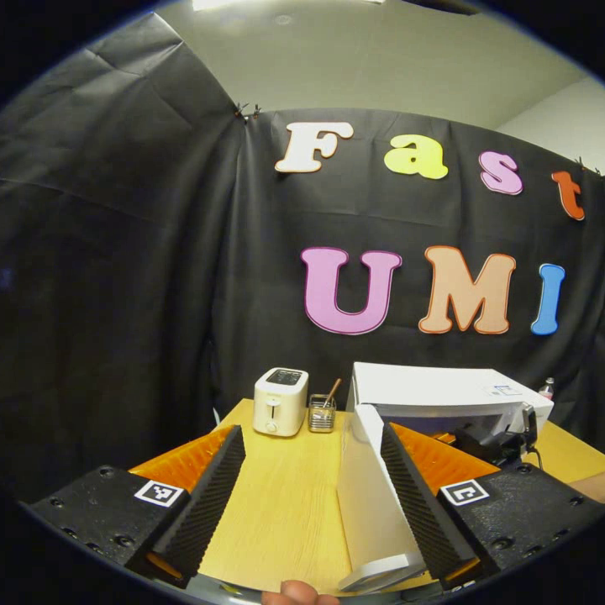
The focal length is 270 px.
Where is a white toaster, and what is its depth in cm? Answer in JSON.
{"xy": [282, 383], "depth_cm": 64.6}
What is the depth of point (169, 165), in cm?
54.9
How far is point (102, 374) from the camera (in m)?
0.422
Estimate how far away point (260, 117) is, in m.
0.850
